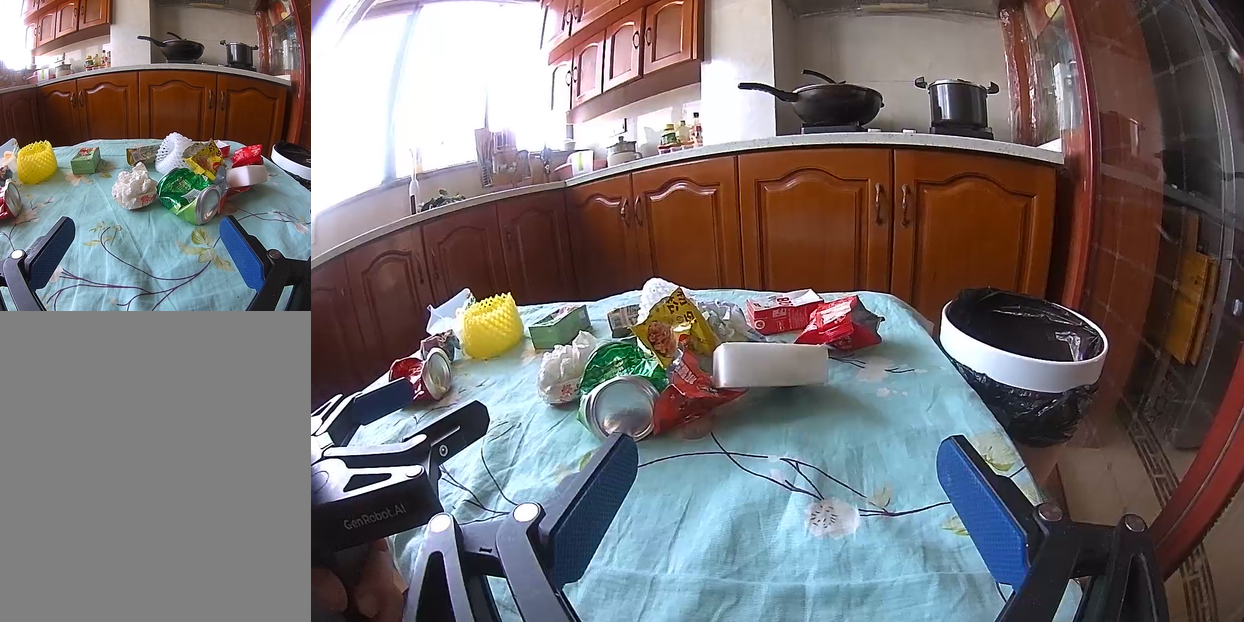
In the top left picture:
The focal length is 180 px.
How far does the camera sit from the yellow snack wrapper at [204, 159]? Depth: 10.2 inches.
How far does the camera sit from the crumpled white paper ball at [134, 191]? Depth: 9.2 inches.
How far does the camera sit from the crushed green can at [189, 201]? Depth: 8.6 inches.
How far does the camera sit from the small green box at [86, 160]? Depth: 13.2 inches.
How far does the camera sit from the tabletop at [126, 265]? Depth: 6.2 inches.
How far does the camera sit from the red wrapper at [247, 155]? Depth: 12.8 inches.
